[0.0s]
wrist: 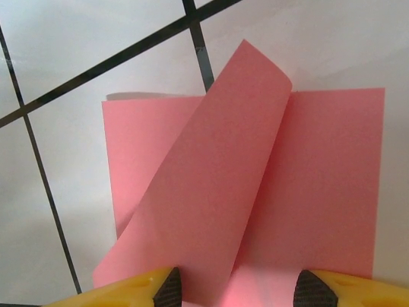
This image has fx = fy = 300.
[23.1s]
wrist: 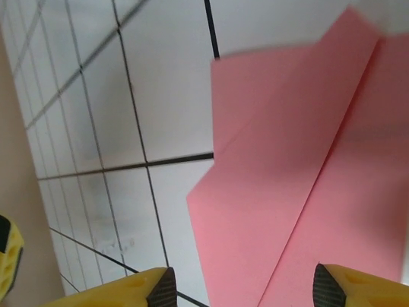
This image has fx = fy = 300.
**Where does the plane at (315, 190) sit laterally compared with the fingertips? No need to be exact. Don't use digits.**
Three centimetres to the right

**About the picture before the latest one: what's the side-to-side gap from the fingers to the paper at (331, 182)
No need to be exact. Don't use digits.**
Two centimetres to the right

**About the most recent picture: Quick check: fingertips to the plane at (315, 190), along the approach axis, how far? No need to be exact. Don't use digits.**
Three centimetres

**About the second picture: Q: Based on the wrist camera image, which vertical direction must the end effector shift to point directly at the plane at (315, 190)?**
Up

